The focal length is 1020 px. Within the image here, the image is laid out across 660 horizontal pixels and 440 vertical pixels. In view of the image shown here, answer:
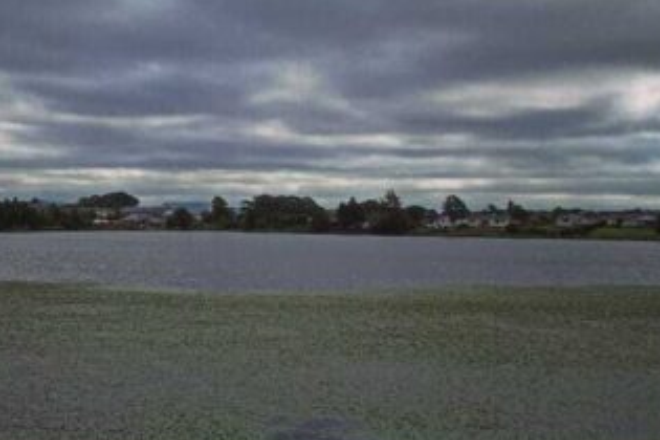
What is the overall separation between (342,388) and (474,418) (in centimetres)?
268

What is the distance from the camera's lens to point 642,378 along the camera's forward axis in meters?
17.9

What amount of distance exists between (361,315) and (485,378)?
10.8 meters

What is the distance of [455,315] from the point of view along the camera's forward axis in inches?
1125

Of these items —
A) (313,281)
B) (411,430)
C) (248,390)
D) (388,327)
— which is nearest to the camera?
(411,430)

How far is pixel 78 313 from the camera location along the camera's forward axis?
2772 centimetres

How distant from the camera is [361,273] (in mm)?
52965

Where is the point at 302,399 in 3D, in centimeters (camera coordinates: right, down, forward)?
(-40, 260, 1514)

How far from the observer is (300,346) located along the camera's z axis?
20939mm

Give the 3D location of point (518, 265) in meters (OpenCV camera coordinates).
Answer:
(11.93, 2.83, 65.59)

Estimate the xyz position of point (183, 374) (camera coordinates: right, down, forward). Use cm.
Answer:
(-244, 255, 1719)

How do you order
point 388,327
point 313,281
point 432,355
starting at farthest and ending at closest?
1. point 313,281
2. point 388,327
3. point 432,355

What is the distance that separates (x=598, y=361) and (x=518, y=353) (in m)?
1.65

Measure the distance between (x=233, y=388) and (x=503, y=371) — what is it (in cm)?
507

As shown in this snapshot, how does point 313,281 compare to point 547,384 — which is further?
point 313,281

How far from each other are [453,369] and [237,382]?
160 inches

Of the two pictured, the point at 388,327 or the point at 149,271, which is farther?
the point at 149,271

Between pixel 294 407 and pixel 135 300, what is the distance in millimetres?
18617

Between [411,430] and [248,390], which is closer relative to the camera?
[411,430]

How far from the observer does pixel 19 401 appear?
569 inches

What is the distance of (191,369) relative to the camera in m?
17.6

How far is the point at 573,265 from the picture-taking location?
66.0m

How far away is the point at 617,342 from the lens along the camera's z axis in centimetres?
2294
